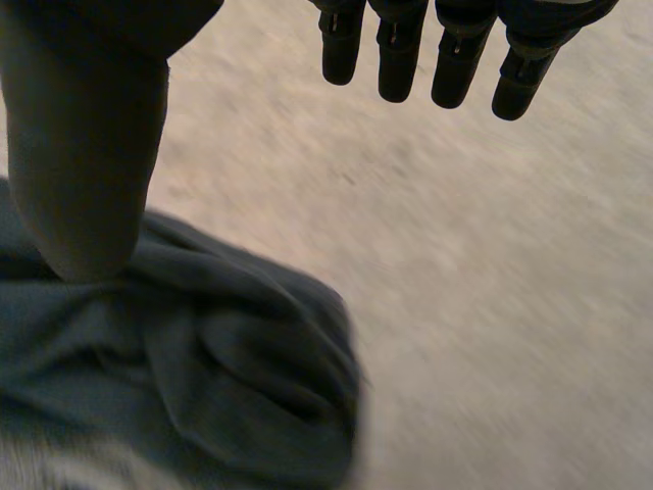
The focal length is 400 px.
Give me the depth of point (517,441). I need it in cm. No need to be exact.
Roughly 67 cm.

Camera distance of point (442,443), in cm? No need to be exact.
Its depth is about 68 cm.

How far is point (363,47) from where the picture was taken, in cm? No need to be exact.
Close to 54 cm.

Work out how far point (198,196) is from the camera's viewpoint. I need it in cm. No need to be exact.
Roughly 59 cm from the viewpoint.

